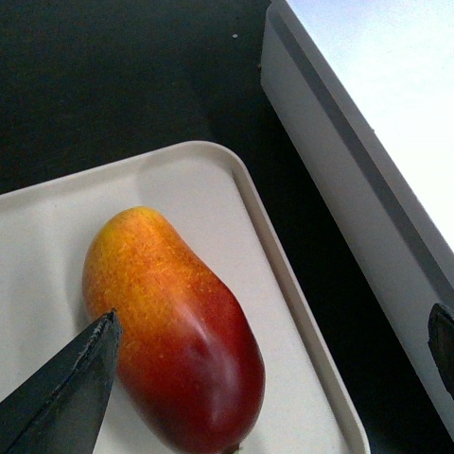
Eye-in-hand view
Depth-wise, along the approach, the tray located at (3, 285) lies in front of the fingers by 9.6 cm.
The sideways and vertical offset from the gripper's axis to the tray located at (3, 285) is 14.1 cm left and 6.3 cm down.
